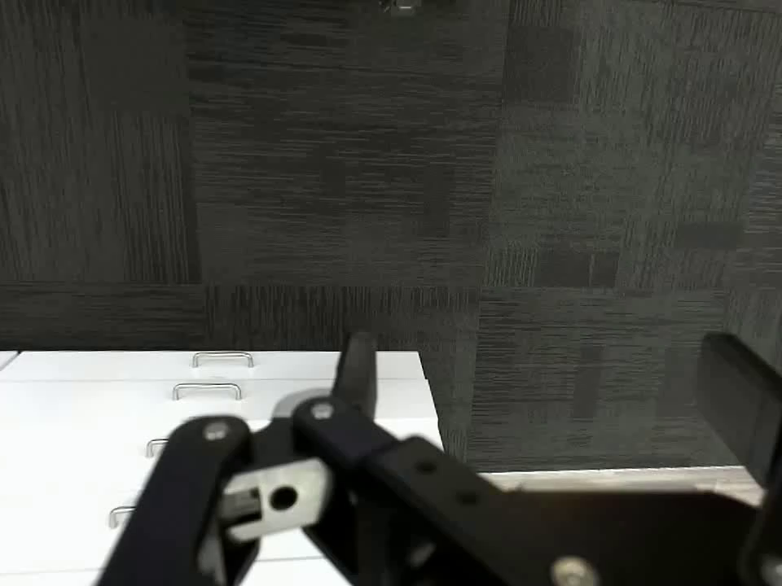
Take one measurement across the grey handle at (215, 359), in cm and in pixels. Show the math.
True size ≈ 12.4 cm
Opposite edges: (192, 359), (252, 359)
Apparent size = 252 - 192 = 60 px
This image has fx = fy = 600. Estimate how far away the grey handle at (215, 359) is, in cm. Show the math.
Distance = focal length * true size / apparent size = 600 * 12.4 / 60 = 124.0 cm
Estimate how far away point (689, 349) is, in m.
1.544
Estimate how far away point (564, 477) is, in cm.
160.8
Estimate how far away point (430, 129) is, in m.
1.231
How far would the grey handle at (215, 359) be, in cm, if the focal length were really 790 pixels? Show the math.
Distance = focal length * true size / apparent size = 790 * 12.4 / 60 = 163.3 cm
